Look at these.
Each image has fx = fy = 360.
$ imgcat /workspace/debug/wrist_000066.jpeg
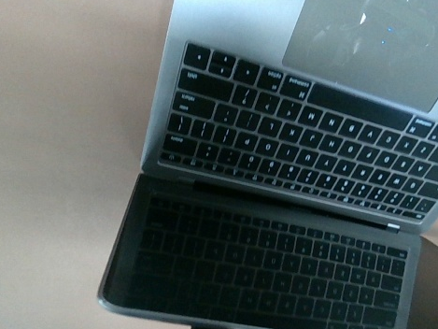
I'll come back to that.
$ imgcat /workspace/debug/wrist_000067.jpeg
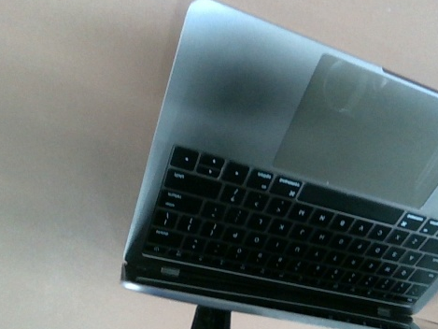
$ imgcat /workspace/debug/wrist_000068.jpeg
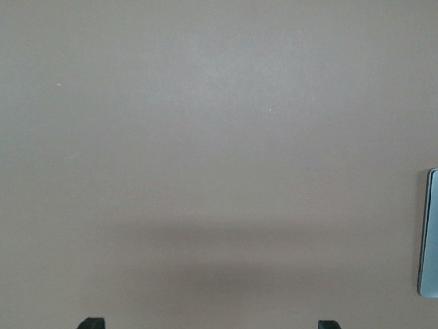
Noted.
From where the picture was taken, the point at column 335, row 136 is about 22 in away.
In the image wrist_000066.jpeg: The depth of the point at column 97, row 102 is 11 in.
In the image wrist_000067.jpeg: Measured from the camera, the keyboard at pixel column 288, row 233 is 11 in away.
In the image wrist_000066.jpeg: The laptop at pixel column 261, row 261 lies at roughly 10 in from the camera.
